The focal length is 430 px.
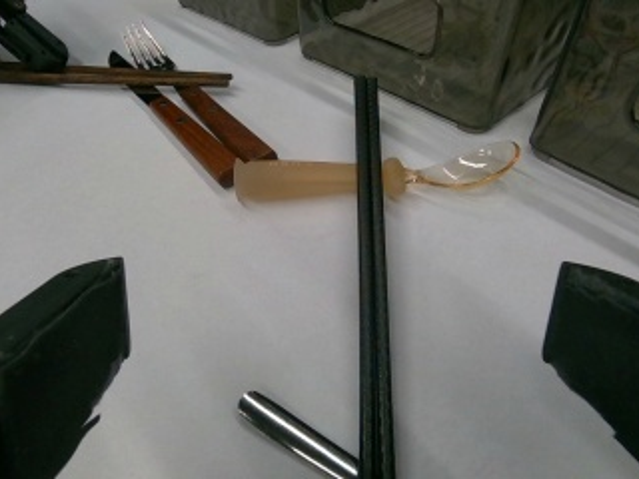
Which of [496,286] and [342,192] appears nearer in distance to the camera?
[496,286]

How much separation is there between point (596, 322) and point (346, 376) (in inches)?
3.37

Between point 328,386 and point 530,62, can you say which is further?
point 530,62

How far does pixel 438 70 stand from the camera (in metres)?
0.226

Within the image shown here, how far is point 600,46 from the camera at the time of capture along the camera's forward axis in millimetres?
170

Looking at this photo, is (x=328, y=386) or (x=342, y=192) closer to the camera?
(x=328, y=386)

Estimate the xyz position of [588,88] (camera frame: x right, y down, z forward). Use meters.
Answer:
(0.108, -0.061, 0.181)

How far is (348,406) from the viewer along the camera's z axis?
14.2 centimetres

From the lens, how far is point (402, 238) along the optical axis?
18.8 centimetres

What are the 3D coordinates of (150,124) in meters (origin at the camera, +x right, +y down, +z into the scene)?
(-0.105, -0.072, 0.263)

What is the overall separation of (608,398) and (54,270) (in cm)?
20.4

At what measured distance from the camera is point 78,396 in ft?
0.217

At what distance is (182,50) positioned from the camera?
33.1 cm

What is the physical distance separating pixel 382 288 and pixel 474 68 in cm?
12.3

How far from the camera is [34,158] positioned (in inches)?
9.83

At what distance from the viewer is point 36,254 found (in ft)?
0.647

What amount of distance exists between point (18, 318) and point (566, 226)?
19.4 cm
